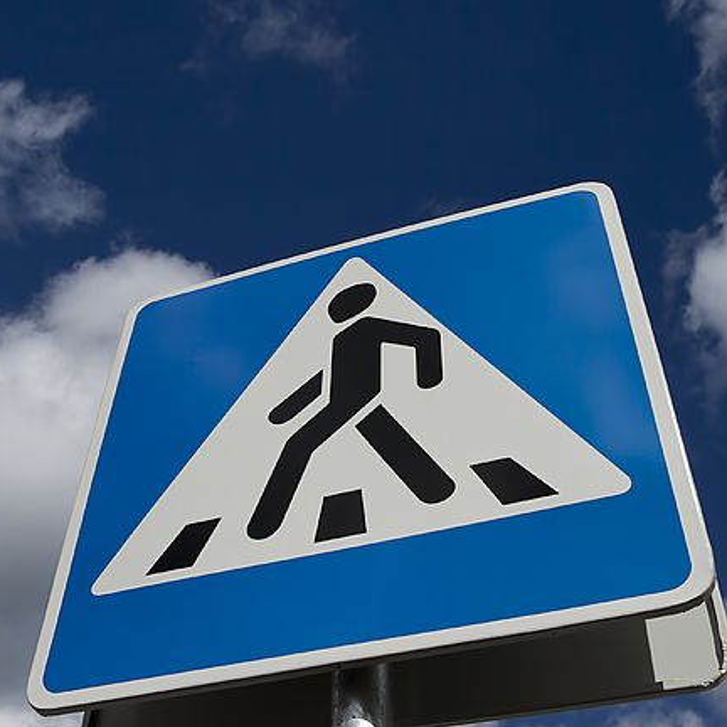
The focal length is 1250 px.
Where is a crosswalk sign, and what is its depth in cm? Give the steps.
Location: (377, 461)
Edges: (54, 583), (655, 360)
Size in the image = sqrt((655 - 54)**2 + (583 - 360)**2) = 641 px
Actual size ~ 68.5 cm
Distance from the camera = focal length * actual size / size in the image = 1250 * 68.5 / 641 = 133.6 cm
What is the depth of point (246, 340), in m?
1.567
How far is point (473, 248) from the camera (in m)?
1.531
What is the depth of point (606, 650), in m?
1.277
